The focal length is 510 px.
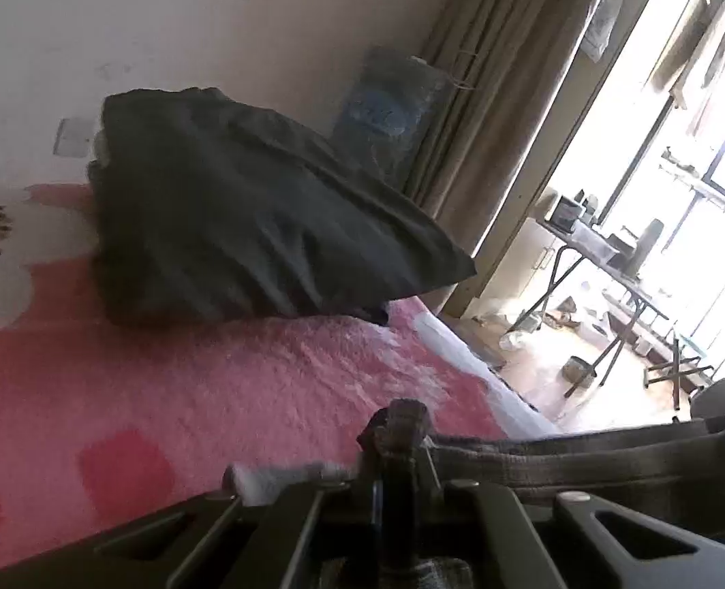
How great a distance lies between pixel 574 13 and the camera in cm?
112.3

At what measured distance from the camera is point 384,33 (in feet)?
4.438

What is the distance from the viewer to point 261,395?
29.3 cm

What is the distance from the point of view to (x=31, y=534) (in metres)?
0.155

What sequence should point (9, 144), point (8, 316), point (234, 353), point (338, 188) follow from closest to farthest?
point (8, 316), point (234, 353), point (338, 188), point (9, 144)

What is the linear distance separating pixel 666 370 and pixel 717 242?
2.537 ft

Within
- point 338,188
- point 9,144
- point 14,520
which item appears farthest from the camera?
point 9,144

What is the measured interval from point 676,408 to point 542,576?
250.0 centimetres

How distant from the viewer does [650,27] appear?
4.542 ft

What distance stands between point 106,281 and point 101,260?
0.023 m

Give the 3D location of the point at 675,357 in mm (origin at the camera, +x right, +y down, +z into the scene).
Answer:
(1520, 278, 2125)

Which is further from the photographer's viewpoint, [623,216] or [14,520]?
[623,216]

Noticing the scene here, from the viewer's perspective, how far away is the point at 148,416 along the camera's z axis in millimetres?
241

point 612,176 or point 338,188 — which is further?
point 612,176

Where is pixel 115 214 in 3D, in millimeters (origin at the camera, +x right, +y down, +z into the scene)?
(-154, -52, 290)

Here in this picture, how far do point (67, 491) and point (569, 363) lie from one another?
75.86 inches

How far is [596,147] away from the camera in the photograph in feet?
5.457

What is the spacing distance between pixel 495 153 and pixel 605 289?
4.978ft

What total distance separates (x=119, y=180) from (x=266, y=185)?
0.340 ft

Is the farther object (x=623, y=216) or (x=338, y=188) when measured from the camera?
(x=623, y=216)

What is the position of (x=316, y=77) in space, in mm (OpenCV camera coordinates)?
(-132, -604, 1322)

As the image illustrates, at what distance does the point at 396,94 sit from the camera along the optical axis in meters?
1.245

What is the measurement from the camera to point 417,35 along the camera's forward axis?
1.426 metres
